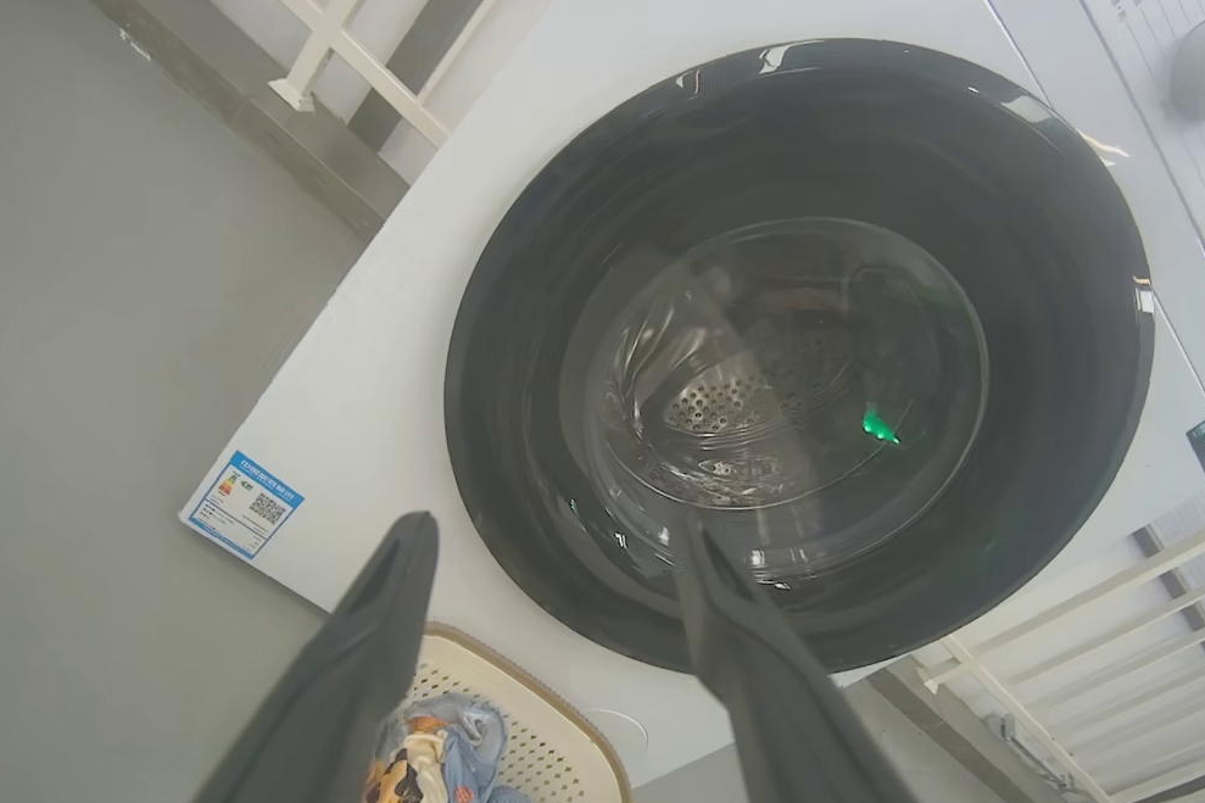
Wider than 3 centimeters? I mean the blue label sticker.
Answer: yes
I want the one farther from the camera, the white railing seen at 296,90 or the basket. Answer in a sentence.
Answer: Ranking the white railing seen at 296,90 and the basket by depth, the farther comes out as the white railing.
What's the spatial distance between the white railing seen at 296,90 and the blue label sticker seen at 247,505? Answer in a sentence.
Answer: The Euclidean distance from the white railing seen at 296,90 to the blue label sticker seen at 247,505 measures 102.9 centimeters.
